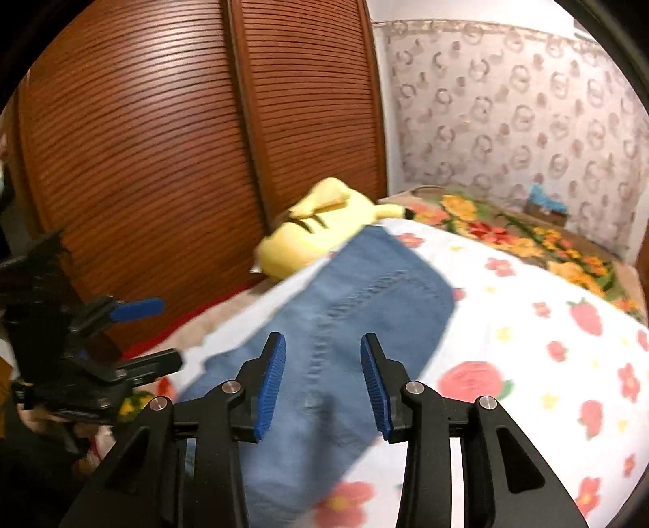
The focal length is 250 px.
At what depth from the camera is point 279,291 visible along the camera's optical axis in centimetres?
40.3

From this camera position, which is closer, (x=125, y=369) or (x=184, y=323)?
(x=125, y=369)

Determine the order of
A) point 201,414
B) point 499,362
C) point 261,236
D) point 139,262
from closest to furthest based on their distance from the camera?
point 201,414 < point 499,362 < point 139,262 < point 261,236

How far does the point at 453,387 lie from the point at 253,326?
26.9 cm

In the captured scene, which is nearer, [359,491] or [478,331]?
[359,491]

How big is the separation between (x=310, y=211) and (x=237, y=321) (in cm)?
45.1

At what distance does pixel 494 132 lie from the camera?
127.9 cm

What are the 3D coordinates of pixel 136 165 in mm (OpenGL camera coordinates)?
(-510, 320, -519)

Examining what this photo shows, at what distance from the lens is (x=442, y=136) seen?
5.202 ft

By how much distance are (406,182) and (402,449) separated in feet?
7.38

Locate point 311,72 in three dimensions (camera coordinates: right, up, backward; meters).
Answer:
(-0.034, 0.785, -0.734)

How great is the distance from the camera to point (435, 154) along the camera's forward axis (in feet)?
5.66

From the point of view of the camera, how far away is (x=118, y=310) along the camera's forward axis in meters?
0.22

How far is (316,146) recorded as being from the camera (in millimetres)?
897

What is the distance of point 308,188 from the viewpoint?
946 millimetres

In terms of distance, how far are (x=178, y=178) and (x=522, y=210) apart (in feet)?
6.80

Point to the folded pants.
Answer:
[344, 324]

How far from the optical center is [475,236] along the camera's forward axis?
898 millimetres
